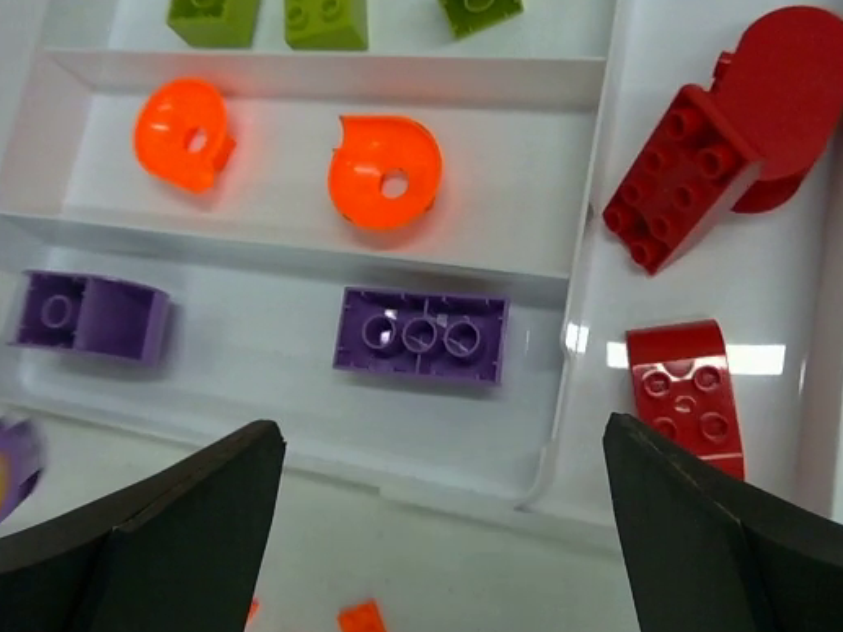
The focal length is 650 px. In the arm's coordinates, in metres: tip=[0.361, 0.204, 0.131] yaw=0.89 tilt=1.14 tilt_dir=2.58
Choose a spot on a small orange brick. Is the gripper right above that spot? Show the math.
Small orange brick: pixel (361, 624)
Going straight down, the gripper lands at: (519, 462)
Error right in the image ≈ -0.065 m
Error up in the image ≈ -0.060 m
Image right, in the arm's axes = (cos(yaw), sin(yaw)) = (cos(0.89), sin(0.89)) = (0.629, 0.777)
Image up, in the arm's axes = (-sin(yaw), cos(yaw)) = (-0.777, 0.629)
Move = error right × image right + error up × image up = -0.065 × (0.629, 0.777) + (-0.060) × (-0.777, 0.629) = (0.006, -0.088) m
Goal = tip + move = (0.361, 0.204) + (0.006, -0.088) = (0.367, 0.116) m
Distance to move = √(0.006² + (-0.088)²) = 0.088 m
Lined up (within 0.02 m)? 0.088 ≥ 0.02, so no
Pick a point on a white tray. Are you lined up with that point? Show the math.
White tray: pixel (538, 106)
Going straight down, the gripper lands at: (519, 462)
Error right in the image ≈ 0.015 m
Error up in the image ≈ 0.140 m
Image right, in the arm's axes = (cos(yaw), sin(yaw)) = (cos(0.89), sin(0.89)) = (0.629, 0.777)
Image up, in the arm's axes = (-sin(yaw), cos(yaw)) = (-0.777, 0.629)
Move = error right × image right + error up × image up = 0.015 × (0.629, 0.777) + 0.140 × (-0.777, 0.629) = (-0.099, 0.100) m
Goal = tip + move = (0.361, 0.204) + (-0.099, 0.100) = (0.262, 0.304) m
Distance to move = √((-0.099)² + 0.100²) = 0.141 m
Lined up (within 0.02 m)? 0.141 ≥ 0.02, so no
